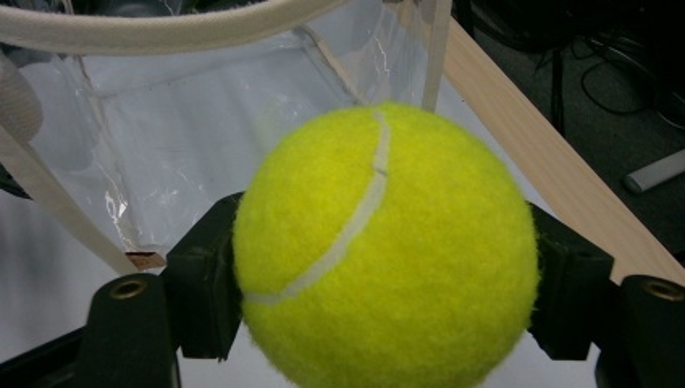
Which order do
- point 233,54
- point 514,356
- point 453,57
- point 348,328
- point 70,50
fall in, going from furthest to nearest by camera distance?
point 453,57 > point 233,54 > point 514,356 > point 70,50 > point 348,328

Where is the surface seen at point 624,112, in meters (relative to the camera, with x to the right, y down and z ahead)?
(1.061, -0.305, 1.307)

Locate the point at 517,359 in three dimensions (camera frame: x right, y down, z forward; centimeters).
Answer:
(13.1, 12.4, 26.0)

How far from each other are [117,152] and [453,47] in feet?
1.32

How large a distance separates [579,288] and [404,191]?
4.3 centimetres

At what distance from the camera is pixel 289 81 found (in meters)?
0.37

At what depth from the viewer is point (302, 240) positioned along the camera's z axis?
0.06m

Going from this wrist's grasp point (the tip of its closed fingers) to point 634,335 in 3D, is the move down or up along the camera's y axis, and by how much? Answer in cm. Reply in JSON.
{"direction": "down", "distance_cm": 1.7}

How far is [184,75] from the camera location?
0.36m

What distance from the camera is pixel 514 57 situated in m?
1.41

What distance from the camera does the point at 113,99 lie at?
342mm

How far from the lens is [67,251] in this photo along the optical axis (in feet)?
0.88

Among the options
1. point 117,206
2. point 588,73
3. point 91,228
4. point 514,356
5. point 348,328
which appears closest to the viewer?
point 348,328

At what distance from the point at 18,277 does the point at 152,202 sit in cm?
10.2

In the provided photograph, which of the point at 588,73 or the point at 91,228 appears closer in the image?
the point at 91,228

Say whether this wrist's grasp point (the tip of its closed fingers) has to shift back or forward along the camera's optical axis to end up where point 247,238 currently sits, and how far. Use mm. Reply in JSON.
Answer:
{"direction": "back", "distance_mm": 45}

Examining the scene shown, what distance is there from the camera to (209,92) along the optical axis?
14.05 inches

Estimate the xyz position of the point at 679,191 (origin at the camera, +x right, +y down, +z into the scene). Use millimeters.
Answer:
(1123, -7, 1162)

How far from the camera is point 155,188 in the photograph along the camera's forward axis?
0.30m

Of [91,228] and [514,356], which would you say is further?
[514,356]

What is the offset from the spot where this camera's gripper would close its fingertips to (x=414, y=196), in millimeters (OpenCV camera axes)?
(3, -6, -55)

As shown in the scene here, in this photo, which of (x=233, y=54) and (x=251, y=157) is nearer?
(x=251, y=157)

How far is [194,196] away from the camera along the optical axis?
300mm

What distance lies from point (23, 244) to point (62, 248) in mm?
28

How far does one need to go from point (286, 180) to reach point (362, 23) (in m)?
0.42

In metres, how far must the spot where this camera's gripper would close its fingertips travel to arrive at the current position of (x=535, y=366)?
0.23

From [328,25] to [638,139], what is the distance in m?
1.36
